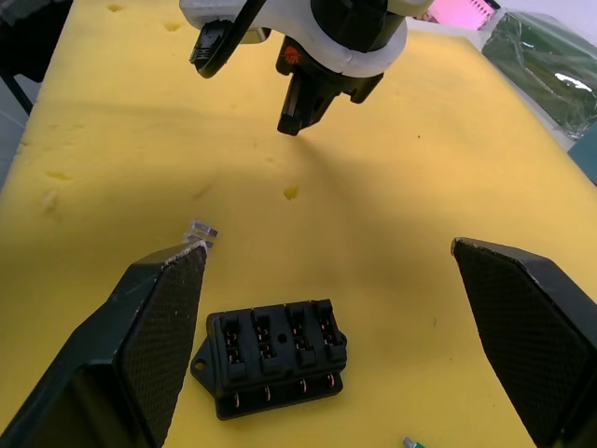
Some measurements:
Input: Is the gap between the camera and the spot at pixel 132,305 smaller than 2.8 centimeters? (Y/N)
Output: N
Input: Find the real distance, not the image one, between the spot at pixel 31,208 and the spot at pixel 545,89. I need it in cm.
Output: 59.2 centimeters
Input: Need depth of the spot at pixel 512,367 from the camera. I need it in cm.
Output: 7.8 centimeters
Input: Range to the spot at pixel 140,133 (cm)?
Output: 26.5 centimeters
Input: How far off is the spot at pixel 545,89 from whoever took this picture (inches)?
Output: 19.4 inches
